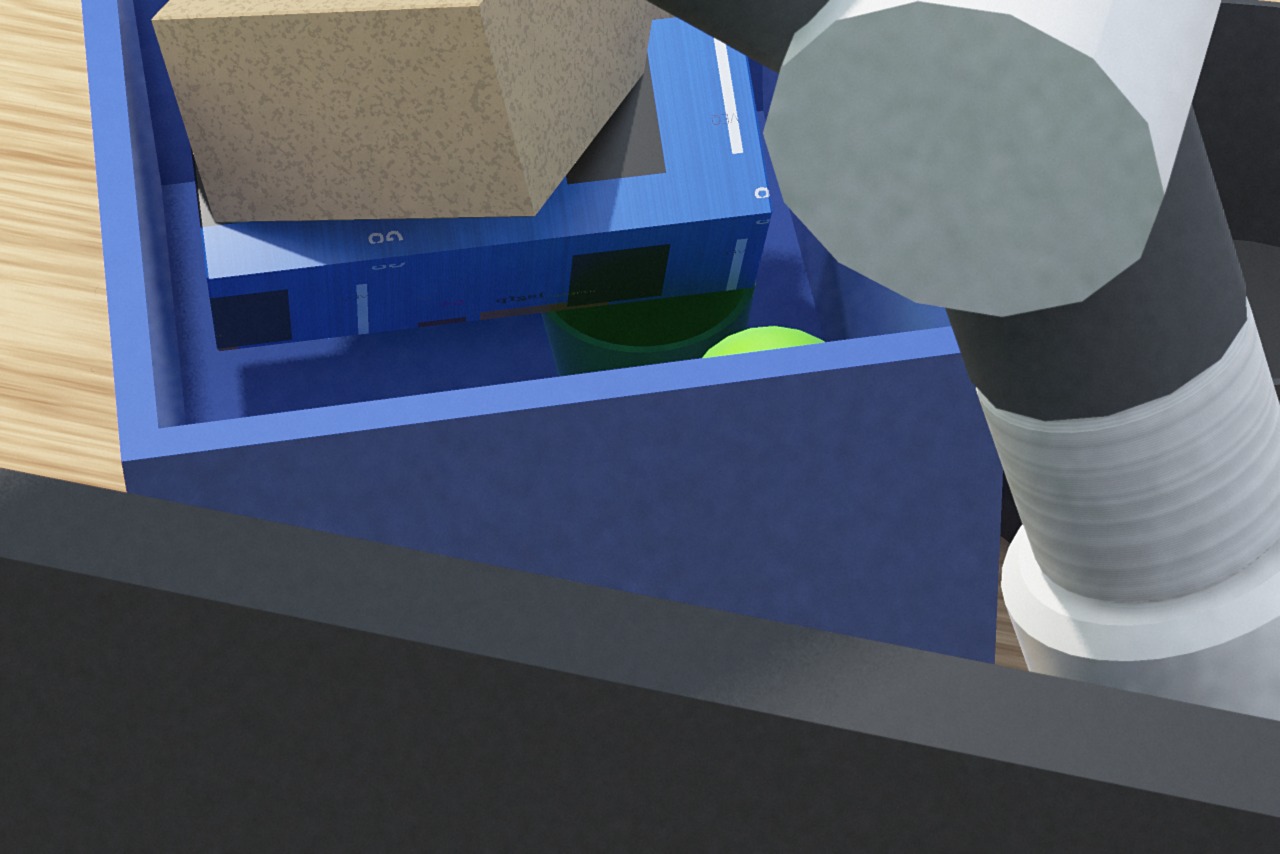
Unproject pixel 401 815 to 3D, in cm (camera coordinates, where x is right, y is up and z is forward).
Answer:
(-4.2, -6.8, 72.1)

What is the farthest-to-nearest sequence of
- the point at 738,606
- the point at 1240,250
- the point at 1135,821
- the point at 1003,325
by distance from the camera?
1. the point at 1240,250
2. the point at 738,606
3. the point at 1003,325
4. the point at 1135,821

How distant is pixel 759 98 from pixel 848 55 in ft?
2.939

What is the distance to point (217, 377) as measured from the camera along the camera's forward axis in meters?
1.516

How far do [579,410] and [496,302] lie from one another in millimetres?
216

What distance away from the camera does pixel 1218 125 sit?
4.966ft

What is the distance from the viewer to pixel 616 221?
135.2 cm

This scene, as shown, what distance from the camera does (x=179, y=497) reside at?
47.00 inches

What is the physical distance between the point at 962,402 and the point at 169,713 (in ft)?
1.735

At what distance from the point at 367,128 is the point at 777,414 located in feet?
0.596

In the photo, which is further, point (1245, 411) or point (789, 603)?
point (789, 603)

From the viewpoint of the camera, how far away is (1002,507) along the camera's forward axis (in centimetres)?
143.9

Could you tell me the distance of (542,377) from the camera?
151.1 centimetres

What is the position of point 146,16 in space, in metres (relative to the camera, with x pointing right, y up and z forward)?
(-0.185, 0.153, 1.535)

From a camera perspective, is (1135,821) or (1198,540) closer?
(1135,821)

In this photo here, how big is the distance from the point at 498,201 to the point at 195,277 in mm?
287

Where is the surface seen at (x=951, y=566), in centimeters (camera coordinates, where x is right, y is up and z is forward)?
(9.6, -4.3, 126.5)

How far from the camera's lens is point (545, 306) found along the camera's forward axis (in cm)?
141.5

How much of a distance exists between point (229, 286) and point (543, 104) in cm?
12.8

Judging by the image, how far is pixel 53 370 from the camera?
152.6cm

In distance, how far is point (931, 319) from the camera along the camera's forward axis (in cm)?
126.3

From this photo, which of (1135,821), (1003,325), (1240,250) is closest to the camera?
(1135,821)
